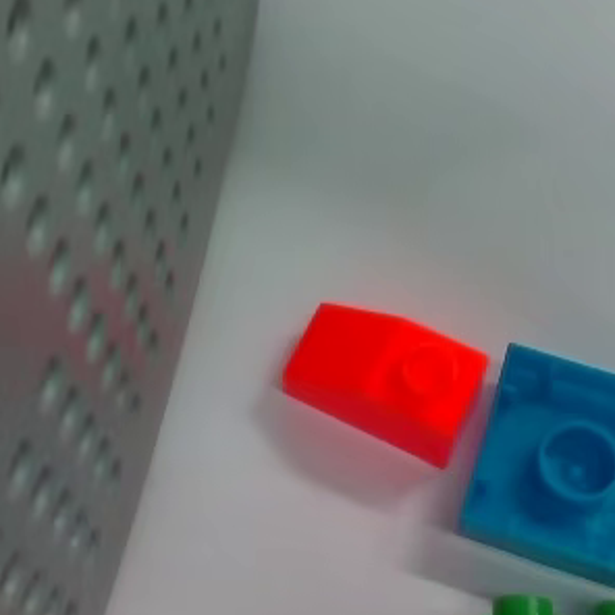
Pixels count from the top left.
(1) If the red block @ <393, 379> drifted to the left in the image, would it gain clearance from the blue square brick @ <582, 453>?
Solution: yes
(2) In standard pixel coordinates, does the red block @ <393, 379> have a smaller x-coordinate than the blue square brick @ <582, 453>?
Solution: yes
